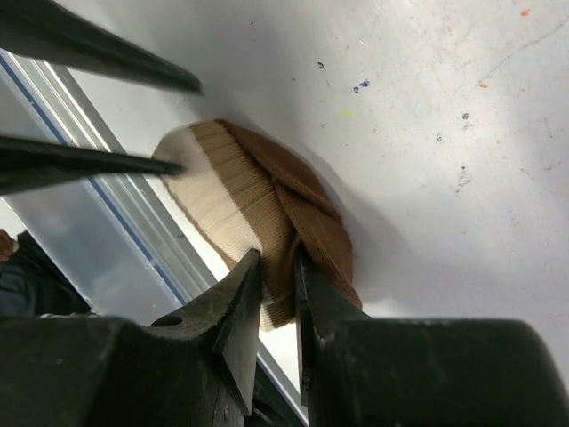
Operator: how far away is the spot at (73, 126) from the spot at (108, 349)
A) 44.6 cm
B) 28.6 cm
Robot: B) 28.6 cm
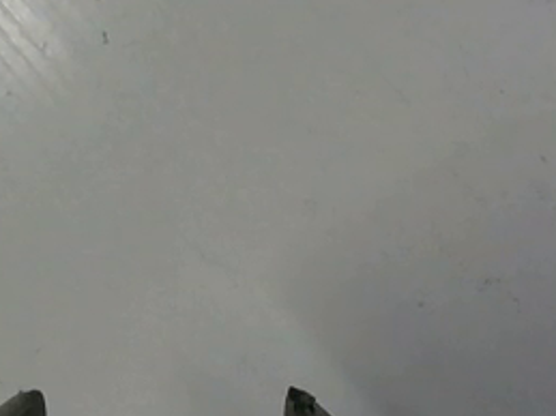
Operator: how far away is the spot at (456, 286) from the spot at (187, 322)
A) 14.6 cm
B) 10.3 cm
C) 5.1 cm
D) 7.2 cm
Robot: D) 7.2 cm
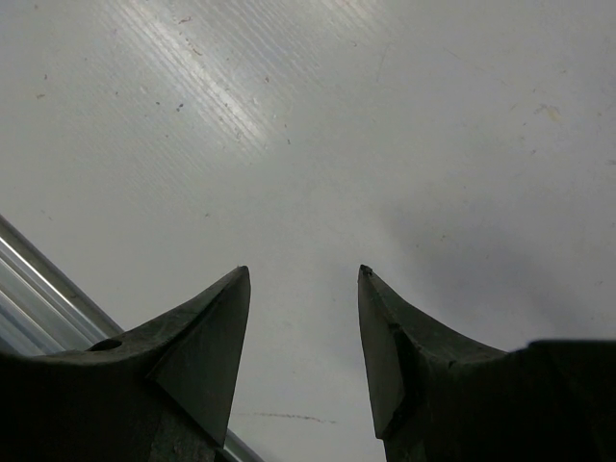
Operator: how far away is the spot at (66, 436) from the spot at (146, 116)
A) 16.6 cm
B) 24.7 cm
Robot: B) 24.7 cm
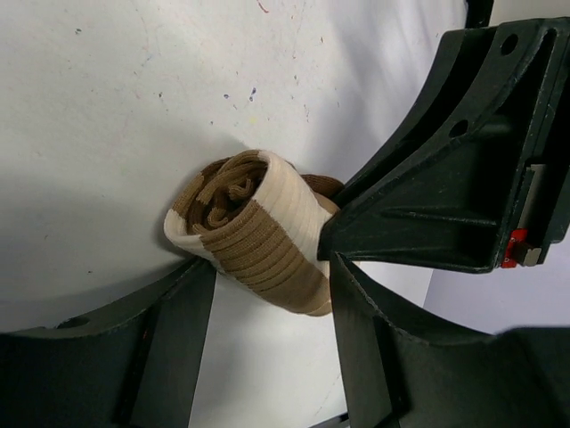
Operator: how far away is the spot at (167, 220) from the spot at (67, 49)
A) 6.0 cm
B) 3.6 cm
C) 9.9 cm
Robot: A) 6.0 cm
